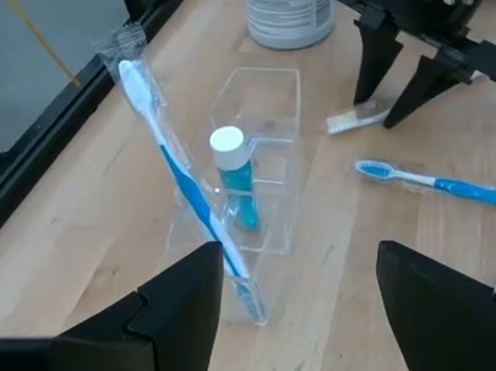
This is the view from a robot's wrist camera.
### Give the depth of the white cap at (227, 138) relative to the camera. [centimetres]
25.4

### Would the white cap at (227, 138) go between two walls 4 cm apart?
Yes

